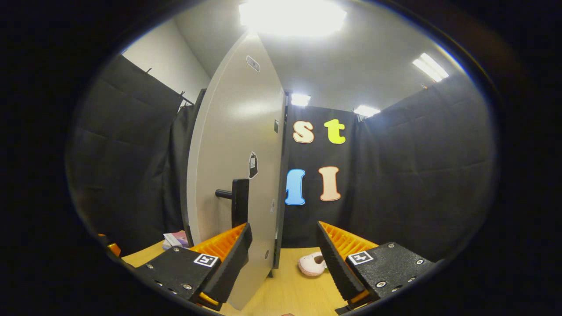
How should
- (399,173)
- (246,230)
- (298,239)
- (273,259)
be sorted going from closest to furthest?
1. (246,230)
2. (273,259)
3. (399,173)
4. (298,239)

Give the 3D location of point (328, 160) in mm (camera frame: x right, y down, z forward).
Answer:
(372, -5, 1090)

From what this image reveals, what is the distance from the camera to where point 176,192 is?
0.796m

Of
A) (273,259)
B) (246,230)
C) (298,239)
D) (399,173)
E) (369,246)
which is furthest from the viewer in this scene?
(298,239)

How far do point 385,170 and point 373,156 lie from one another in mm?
172

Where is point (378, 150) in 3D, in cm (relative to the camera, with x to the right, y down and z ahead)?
(72.0, -9.0, 87.5)

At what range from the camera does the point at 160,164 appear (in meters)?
0.805

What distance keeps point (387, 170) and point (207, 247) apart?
1026mm

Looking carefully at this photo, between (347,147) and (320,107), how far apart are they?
51.4 cm

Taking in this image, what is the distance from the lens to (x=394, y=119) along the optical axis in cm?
75.4

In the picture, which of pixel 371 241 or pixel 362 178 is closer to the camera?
pixel 371 241

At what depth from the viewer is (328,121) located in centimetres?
120.6

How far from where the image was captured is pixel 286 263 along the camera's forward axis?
0.614 meters

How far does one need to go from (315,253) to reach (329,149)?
0.892 metres

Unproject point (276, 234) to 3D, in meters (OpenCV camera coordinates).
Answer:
(-0.019, 0.288, 0.431)

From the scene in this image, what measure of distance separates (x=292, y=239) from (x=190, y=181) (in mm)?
1065

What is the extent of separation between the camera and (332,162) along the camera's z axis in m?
1.085

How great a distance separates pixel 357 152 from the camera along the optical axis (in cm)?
107.4

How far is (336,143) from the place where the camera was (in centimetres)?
113.4

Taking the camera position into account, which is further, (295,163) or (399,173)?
(295,163)

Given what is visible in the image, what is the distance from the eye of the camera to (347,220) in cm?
94.4

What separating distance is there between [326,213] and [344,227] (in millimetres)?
223

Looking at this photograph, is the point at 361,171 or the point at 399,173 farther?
the point at 361,171
